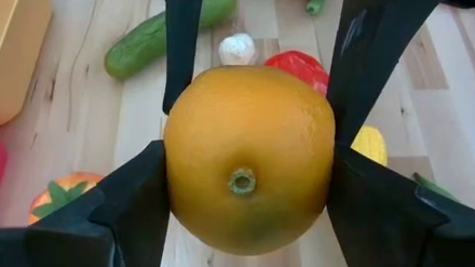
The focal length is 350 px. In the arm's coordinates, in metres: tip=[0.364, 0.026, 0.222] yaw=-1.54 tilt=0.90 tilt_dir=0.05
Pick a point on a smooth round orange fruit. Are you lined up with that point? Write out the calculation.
Smooth round orange fruit: pixel (248, 132)
Spot straight below the gripper: (247, 160)
Error right in the image ≈ 0.000 m
Error up in the image ≈ -0.004 m
Image right, in the arm's axes = (cos(yaw), sin(yaw)) = (cos(-1.54), sin(-1.54)) = (0.031, -1.000)
Image up, in the arm's axes = (-sin(yaw), cos(yaw)) = (1.000, 0.031)
Move = error right * image right + error up * image up = 0.000 * (0.031, -1.000) + (-0.004) * (1.000, 0.031) = (-0.004, 0.000) m
Target = tip + move = (0.364, 0.026) + (-0.004, 0.000) = (0.360, 0.026) m
Distance to move = sqrt((-0.004)^2 + 0.000^2) = 0.004 m
Lined up (within 0.02 m)? 0.004 < 0.02, so yes
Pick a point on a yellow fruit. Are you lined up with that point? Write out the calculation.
Yellow fruit: pixel (368, 144)
Spot straight below the gripper: (247, 160)
Error right in the image ≈ 0.120 m
Error up in the image ≈ 0.085 m
Image right, in the arm's axes = (cos(yaw), sin(yaw)) = (cos(-1.54), sin(-1.54)) = (0.031, -1.000)
Image up, in the arm's axes = (-sin(yaw), cos(yaw)) = (1.000, 0.031)
Move = error right * image right + error up * image up = 0.120 * (0.031, -1.000) + 0.085 * (1.000, 0.031) = (0.089, -0.117) m
Target = tip + move = (0.364, 0.026) + (0.089, -0.117) = (0.453, -0.091) m
Distance to move = sqrt(0.089^2 + (-0.117)^2) = 0.147 m
Lined up (within 0.02 m)? 0.147 >= 0.02, so no
